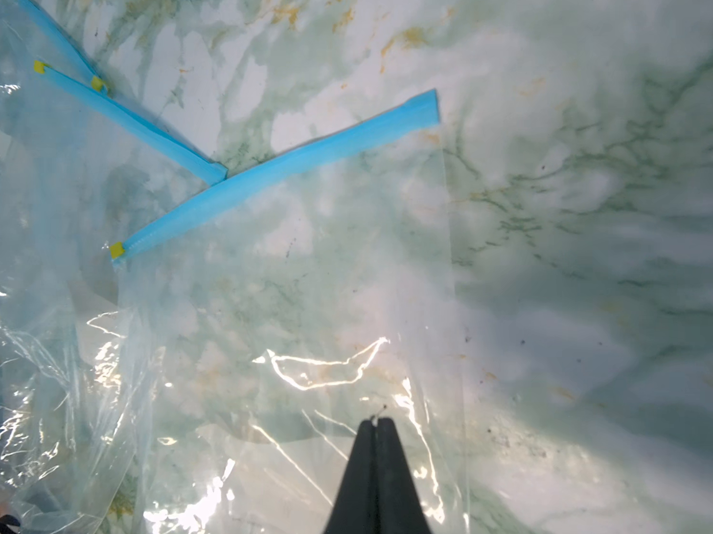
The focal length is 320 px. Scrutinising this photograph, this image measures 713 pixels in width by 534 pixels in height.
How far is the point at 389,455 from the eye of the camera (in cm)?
7.7

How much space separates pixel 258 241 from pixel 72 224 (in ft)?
0.802

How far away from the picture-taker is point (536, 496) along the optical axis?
11.9cm

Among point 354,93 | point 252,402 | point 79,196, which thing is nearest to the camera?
point 354,93

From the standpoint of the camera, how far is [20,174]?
371 mm

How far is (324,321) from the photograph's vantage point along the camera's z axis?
0.164 metres

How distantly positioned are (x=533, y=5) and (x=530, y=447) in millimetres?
152

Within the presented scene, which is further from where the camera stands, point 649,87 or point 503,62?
point 503,62

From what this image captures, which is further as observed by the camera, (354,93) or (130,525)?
(130,525)

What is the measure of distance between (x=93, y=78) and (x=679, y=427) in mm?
419

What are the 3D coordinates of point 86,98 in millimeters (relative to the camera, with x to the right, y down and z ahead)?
(-231, -135, 277)

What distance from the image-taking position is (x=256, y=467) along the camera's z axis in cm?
19.3

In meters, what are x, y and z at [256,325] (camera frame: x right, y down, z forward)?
(-0.058, 0.032, 0.189)

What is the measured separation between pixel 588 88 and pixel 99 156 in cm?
34.8

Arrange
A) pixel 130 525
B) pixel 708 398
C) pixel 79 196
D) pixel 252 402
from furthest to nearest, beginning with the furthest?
pixel 79 196 → pixel 130 525 → pixel 252 402 → pixel 708 398

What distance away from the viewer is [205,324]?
213mm

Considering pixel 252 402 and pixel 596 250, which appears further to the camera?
pixel 252 402

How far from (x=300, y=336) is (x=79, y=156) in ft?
0.939

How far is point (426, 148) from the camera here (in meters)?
0.135

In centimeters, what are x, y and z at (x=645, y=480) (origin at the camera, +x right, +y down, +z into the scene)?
(9.3, 6.4, 10.3)

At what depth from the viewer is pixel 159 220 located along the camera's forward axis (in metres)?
0.233

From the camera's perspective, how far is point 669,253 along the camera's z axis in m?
0.097

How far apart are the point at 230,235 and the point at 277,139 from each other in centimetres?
6.2
